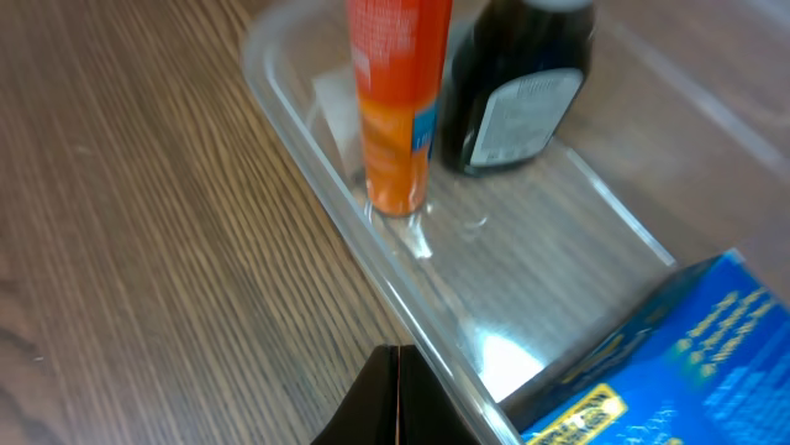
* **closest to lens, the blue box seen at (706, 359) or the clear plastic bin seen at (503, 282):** the blue box
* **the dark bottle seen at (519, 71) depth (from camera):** 0.137 meters
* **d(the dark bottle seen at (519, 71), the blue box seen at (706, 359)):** 0.115 meters
